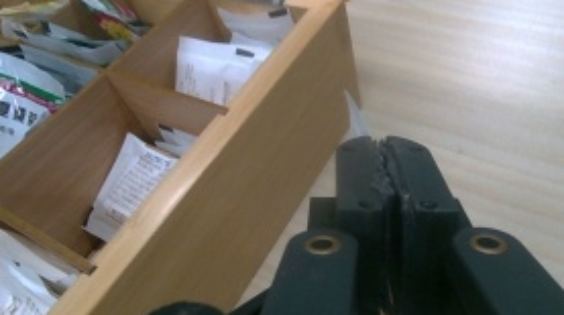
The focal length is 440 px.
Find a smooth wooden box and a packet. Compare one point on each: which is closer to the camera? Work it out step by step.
Smooth wooden box: pixel (186, 253), depth ≈ 15.7 cm
Packet: pixel (141, 167), depth ≈ 20.5 cm
Comparison: 15.7 < 20.5
Closer to the camera: smooth wooden box
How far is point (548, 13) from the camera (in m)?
0.292
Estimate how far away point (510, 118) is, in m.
0.242
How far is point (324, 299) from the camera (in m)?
0.058
